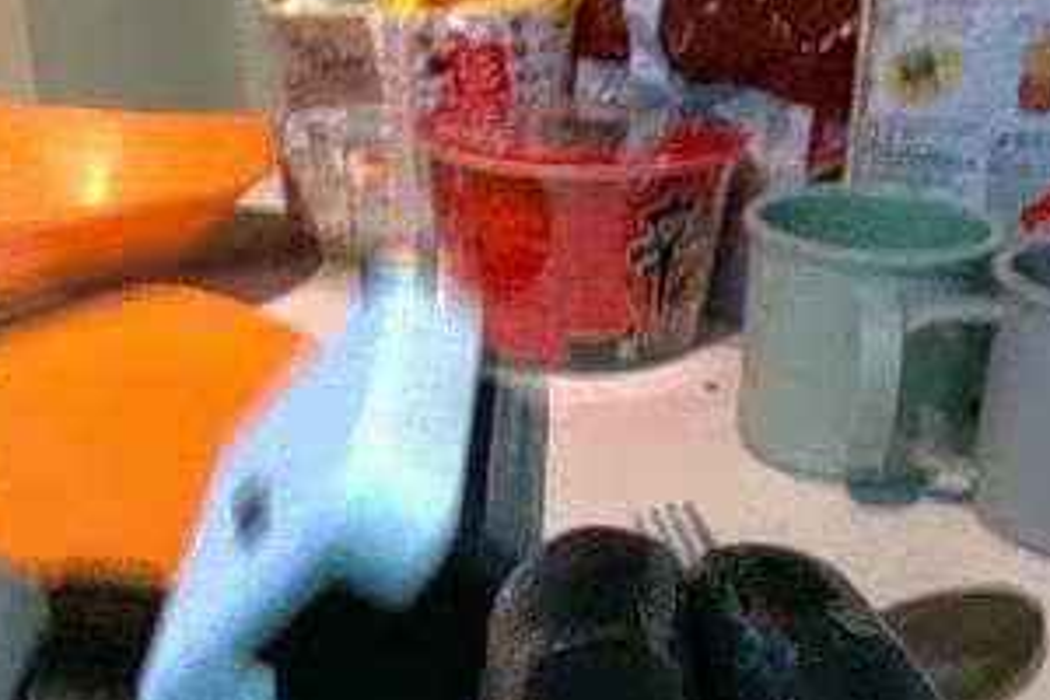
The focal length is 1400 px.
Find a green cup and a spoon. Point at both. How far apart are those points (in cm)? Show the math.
Green cup: pixel (862, 344), depth ≈ 40.9 cm
Spoon: pixel (978, 638), depth ≈ 35.7 cm
Gap across the image ≈ 8.2 cm
Depth gap = 40.9 − 35.7 = 5.2 cm
Total distance = √(gap across the image² + depth gap²) = √(8.2² + 5.2²) = 9.7 cm
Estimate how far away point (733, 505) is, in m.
0.443
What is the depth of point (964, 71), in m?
0.463
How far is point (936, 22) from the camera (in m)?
0.461
